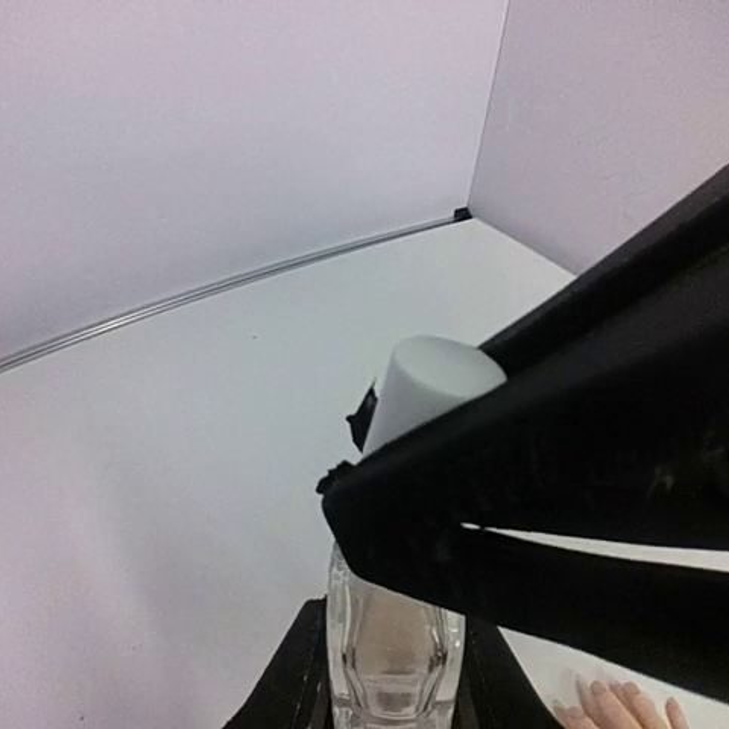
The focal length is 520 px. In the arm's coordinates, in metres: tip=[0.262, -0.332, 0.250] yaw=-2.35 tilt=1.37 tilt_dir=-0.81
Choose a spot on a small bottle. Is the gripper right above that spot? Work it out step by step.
Small bottle: pixel (397, 644)
Where the gripper would land: (400, 616)
Gap right in the image ≈ -0.003 m
Gap up in the image ≈ -0.014 m
Image right, in the arm's axes = (cos(yaw), sin(yaw)) = (cos(-2.35), sin(-2.35)) = (-0.703, -0.711)
Image up, in the arm's axes = (-sin(yaw), cos(yaw)) = (0.711, -0.703)
Move = gap right × image right + gap up × image up = -0.003 × (-0.703, -0.711) + (-0.014) × (0.711, -0.703) = (-0.008, 0.012) m
Target = tip + move = (0.262, -0.332) + (-0.008, 0.012) = (0.254, -0.320) m
Distance to move = √((-0.008)² + 0.012²) = 0.014 m
Lined up (within 0.02 m)? 0.014 < 0.02, so yes
